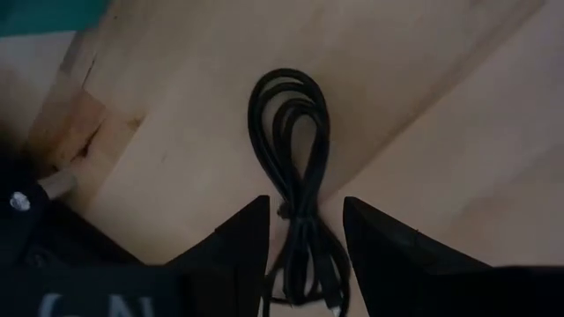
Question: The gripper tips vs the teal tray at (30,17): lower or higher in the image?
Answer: lower

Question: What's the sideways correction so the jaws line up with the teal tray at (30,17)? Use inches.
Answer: 4.0 to the left

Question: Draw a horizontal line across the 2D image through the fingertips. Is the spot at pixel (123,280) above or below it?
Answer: below

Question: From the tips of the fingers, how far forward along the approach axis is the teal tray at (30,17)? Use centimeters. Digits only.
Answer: 1.6

